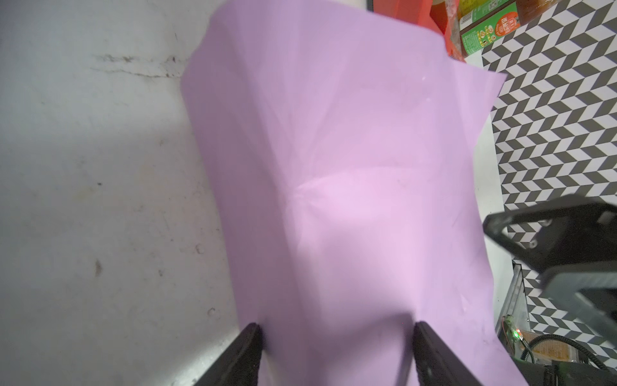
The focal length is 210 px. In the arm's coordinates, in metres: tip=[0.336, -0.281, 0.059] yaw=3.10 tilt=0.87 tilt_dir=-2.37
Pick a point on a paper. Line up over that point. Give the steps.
Paper: at (350, 167)
Going straight down, the gripper lands at: (325, 327)
Error right in the picture ~ -0.015 m (measured in the arm's xy plane; from this camera angle, the point appears right of the landing spot)
Error up in the picture ~ 0.056 m
Picture right, in the arm's axes = (cos(yaw), sin(yaw)) = (cos(3.10), sin(3.10)) = (-0.999, 0.042)
Picture up, in the arm's axes = (-sin(yaw), cos(yaw)) = (-0.042, -0.999)
Move = error right * picture right + error up * picture up = -0.015 * (-0.999, 0.042) + 0.056 * (-0.042, -0.999) = (0.013, -0.057) m
New position = tip + move = (0.336, -0.281) + (0.013, -0.057) = (0.349, -0.338) m
Distance to move = sqrt(0.013**2 + (-0.057)**2) = 0.058 m
Lined up to begin with (within 0.02 m)? 0.058 >= 0.02, so no
